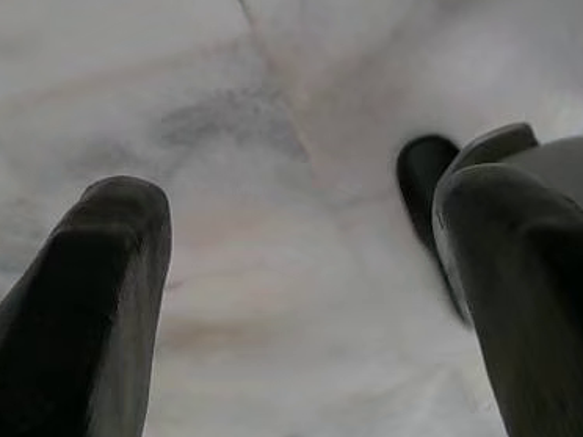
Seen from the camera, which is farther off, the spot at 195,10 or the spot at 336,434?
The spot at 336,434.

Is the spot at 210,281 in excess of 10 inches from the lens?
Yes.

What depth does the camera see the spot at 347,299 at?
25.8 inches.

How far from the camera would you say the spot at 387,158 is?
24.4 inches.

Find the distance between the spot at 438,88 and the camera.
23.6 inches.

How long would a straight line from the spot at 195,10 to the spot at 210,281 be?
10.7 inches.

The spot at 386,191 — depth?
24.7 inches.

